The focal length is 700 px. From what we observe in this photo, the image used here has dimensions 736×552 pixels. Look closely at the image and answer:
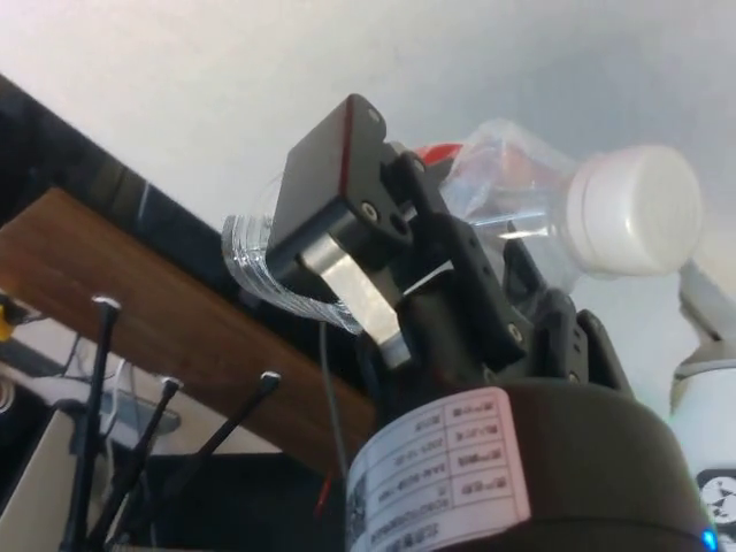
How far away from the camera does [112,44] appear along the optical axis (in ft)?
1.65

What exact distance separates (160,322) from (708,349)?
71.8 cm

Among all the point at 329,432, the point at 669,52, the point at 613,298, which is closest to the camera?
the point at 669,52

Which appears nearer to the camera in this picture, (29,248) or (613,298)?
(613,298)

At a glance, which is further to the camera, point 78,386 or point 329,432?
point 78,386

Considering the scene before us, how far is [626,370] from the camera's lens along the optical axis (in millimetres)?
662

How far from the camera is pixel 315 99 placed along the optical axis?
0.49 m

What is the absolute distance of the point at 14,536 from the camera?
1.16 metres

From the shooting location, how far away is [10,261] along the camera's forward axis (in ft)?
3.22

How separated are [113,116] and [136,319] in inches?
20.03

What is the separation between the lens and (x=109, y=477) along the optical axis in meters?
1.51

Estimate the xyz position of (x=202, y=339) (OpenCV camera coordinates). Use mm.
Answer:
(-244, 75, 1020)

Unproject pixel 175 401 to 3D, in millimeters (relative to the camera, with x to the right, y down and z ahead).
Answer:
(-400, 232, 1439)

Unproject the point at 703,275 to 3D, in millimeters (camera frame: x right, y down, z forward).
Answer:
(250, -10, 530)

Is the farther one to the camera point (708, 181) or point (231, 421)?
point (231, 421)

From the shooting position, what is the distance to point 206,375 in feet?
3.75

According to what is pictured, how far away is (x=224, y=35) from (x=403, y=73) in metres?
0.12

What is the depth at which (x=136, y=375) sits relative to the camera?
4.279 feet

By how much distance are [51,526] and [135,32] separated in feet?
3.30

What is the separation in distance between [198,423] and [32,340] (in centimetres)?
37.0

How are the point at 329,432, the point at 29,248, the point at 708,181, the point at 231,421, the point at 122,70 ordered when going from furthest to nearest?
the point at 329,432 > the point at 231,421 > the point at 29,248 > the point at 122,70 > the point at 708,181

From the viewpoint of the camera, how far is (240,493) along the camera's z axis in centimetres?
157.2

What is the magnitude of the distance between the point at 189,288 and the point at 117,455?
91.1cm
